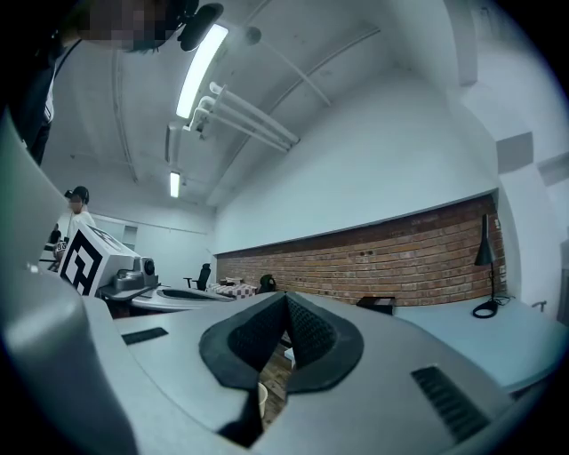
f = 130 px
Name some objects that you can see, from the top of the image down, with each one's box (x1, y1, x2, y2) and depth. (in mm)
1. white ceiling pipe: [210, 82, 300, 144], 1388 mm
2. fluorescent ceiling light: [170, 172, 180, 198], 2269 mm
3. black office chair: [184, 264, 211, 291], 3041 mm
4. black backpack: [257, 275, 276, 294], 1516 mm
5. checkered cloth: [207, 283, 257, 299], 1904 mm

